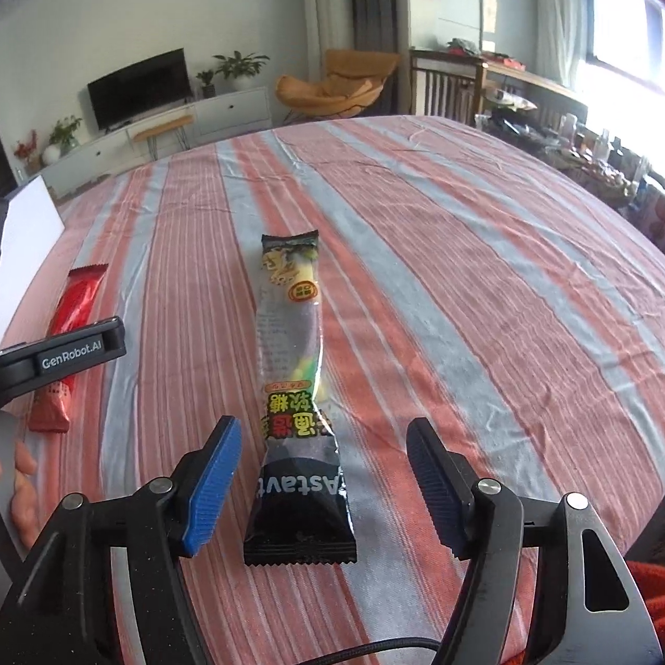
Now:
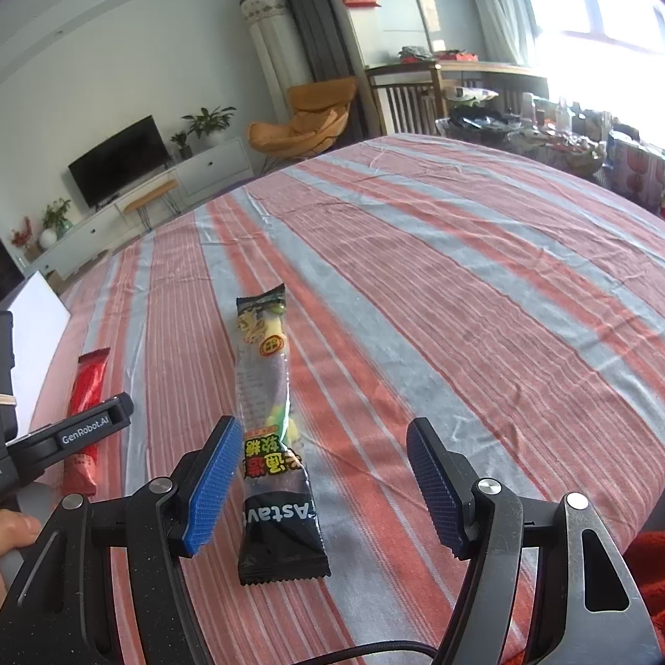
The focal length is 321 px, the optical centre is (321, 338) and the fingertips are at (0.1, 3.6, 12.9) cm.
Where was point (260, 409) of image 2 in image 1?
[282, 359]
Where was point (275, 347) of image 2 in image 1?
[308, 294]
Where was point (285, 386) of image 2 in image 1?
[317, 339]
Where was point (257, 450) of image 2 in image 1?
[284, 406]
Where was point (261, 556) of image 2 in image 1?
[277, 533]
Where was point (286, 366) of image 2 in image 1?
[318, 316]
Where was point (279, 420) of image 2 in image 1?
[308, 375]
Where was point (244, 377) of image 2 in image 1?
[266, 320]
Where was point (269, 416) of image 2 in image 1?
[296, 369]
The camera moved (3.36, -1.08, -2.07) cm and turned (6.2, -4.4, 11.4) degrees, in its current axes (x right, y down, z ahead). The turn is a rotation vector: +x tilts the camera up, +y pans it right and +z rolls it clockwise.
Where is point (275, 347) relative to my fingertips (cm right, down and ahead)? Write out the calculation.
Same point in image 1: (308, 294)
Lens distortion: small
Corrected for the turn = (308, 294) rotated by (-6.2, 4.4, -11.4) degrees = (328, 330)
Parallax in x = 328 - 275 = 53 px
Pixels from centre = 328 - 321 = 7 px
Depth = (focal length × move right - pixels from centre × move ahead) / parallax = (321 × 3.36 - 7 × (-2.07)) / 53 = (1078.56 - (-14.49)) / 53 = 1093.05 / 53 = 20.6 cm
Right of the camera = (x - centre x) × depth / focal length = (275 - 321) × 20.6 / 321 = -3.0 cm
Down from the camera = (y - centre y) × depth / focal length = (347 - 338) × 20.6 / 321 = 0.6 cm
Offset = (right, down, depth) - fingertips = (-3.0, 0.6, 20.6) - (0.1, 3.6, 12.9) = (-3.1, -3.0, 7.7) cm
Between the fingers? no
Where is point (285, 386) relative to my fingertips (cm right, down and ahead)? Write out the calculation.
Same point in image 1: (317, 339)
Lens distortion: small
Corrected for the turn = (317, 339) rotated by (-6.2, 4.4, -11.4) degrees = (345, 372)
Parallax in x = 345 - 285 = 60 px
Pixels from centre = 345 - 321 = 24 px
Depth = (focal length × move right - pixels from centre × move ahead) / parallax = (321 × 3.36 - 24 × (-2.07)) / 60 = (1078.56 - (-49.68)) / 60 = 1128.24 / 60 = 18.8 cm
Right of the camera = (x - centre x) × depth / focal length = (285 - 321) × 18.8 / 321 = -2.1 cm
Down from the camera = (y - centre y) × depth / focal length = (386 - 338) × 18.8 / 321 = 2.8 cm
Offset = (right, down, depth) - fingertips = (-2.1, 2.8, 18.8) - (0.1, 3.6, 12.9) = (-2.2, -0.8, 5.9) cm
Between the fingers? no
